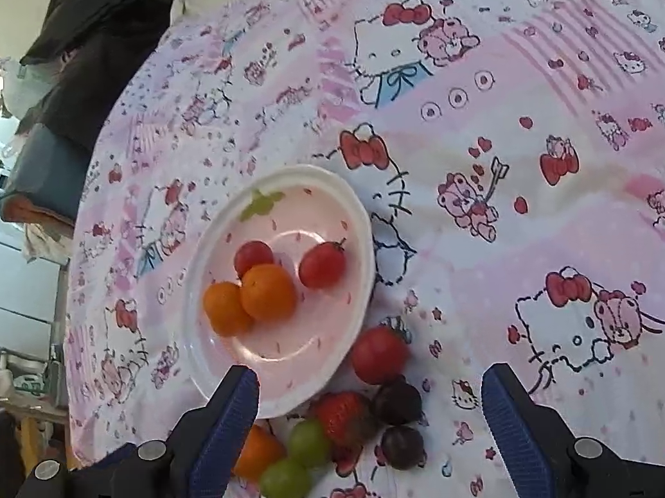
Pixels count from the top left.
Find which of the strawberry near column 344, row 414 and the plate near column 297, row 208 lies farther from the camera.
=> the plate
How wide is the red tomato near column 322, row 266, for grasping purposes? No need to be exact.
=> 3 centimetres
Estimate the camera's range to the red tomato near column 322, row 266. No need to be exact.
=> 27 centimetres
